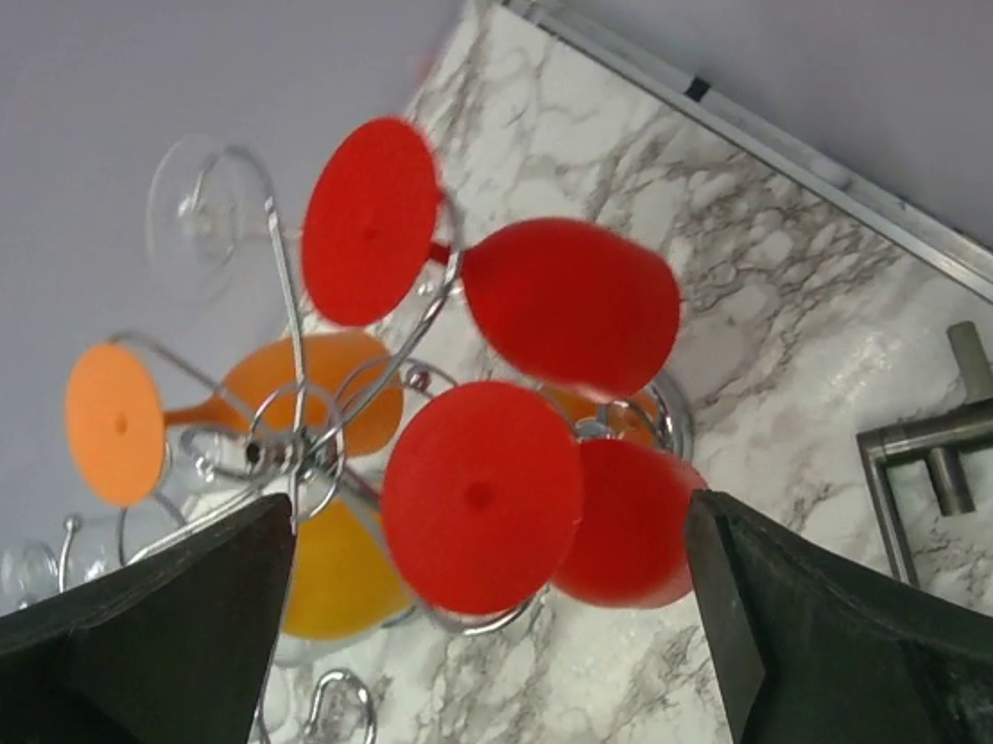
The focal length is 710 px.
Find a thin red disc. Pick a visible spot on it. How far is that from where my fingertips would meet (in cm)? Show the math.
Where the fingertips would meet: pixel (492, 507), depth ≈ 14.9 cm
Thin red disc: pixel (484, 468), depth ≈ 22.5 cm
Forward = object depth − fingertip depth = 22.5 − 14.9 = 7.6 cm
Right of the fingertips ≈ -0.5 cm
Down from the fingertips ≈ -0.3 cm
Straight-line distance = √(forward² + right² + down²) = √(7.6² + (-0.5)² + (-0.3)²) = 7.6 cm
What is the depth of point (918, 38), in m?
0.326
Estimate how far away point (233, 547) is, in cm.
11.7
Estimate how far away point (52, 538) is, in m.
0.742
